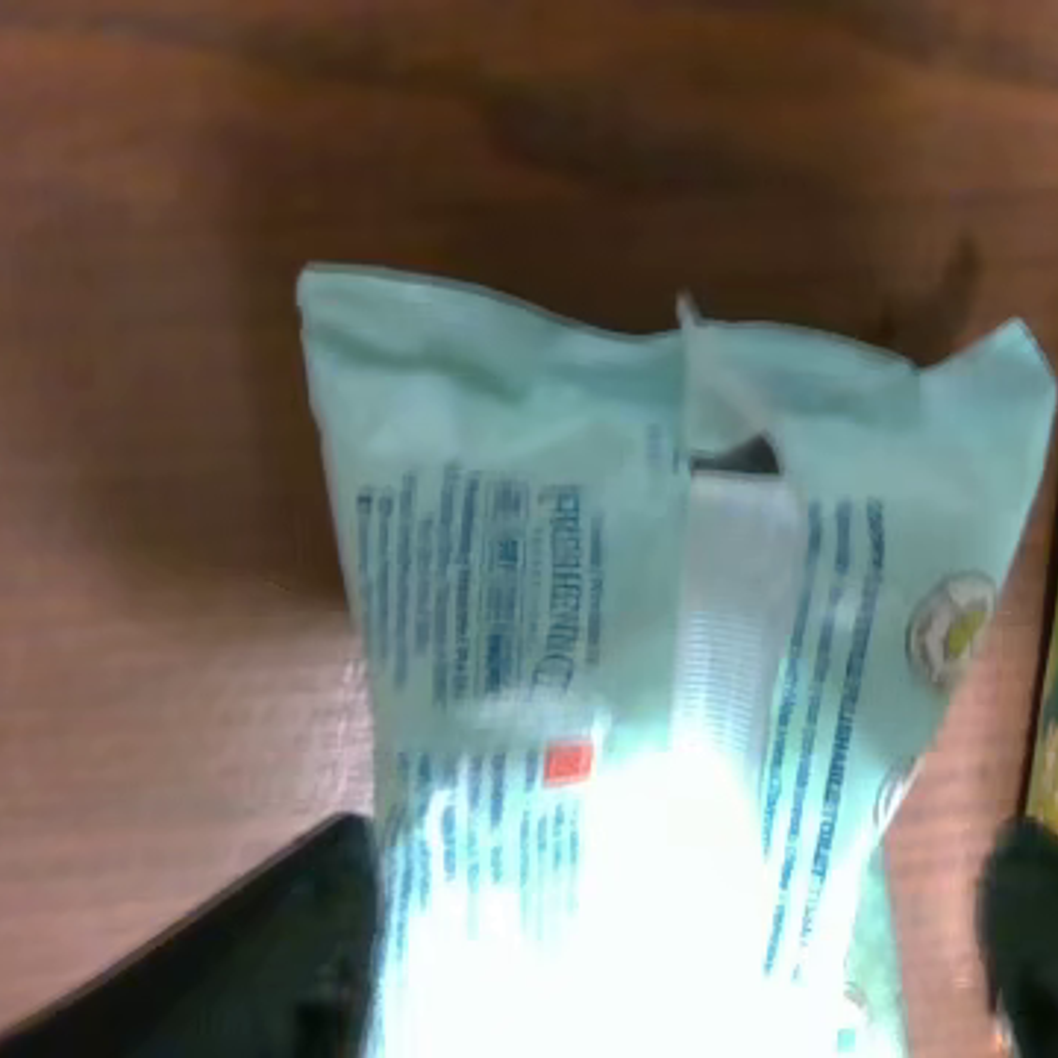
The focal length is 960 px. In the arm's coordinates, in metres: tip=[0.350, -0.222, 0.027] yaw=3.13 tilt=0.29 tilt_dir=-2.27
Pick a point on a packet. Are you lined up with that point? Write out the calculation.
Packet: at (677, 527)
Spot straight below the gripper: (660, 852)
Gap right in the image ≈ 0.002 m
Gap up in the image ≈ 0.034 m
Image right, in the arm's axes = (cos(yaw), sin(yaw)) = (cos(3.13), sin(3.13)) = (-1.000, 0.012)
Image up, in the arm's axes = (-sin(yaw), cos(yaw)) = (-0.012, -1.000)
Move = gap right * image right + gap up * image up = 0.002 * (-1.000, 0.012) + 0.034 * (-0.012, -1.000) = (-0.002, -0.034) m
Target = tip + move = (0.350, -0.222) + (-0.002, -0.034) = (0.348, -0.256) m
Distance to move = sqrt((-0.002)^2 + (-0.034)^2) = 0.034 m
Lined up (within 0.02 m)? 0.034 >= 0.02, so no
